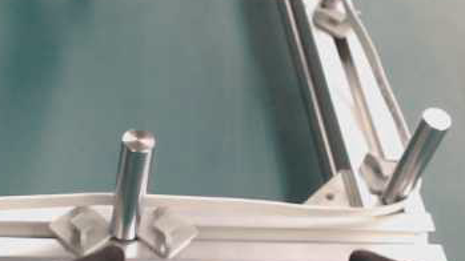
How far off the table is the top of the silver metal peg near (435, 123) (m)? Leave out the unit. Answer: 0.08
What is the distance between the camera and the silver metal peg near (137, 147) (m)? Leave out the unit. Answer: 0.31
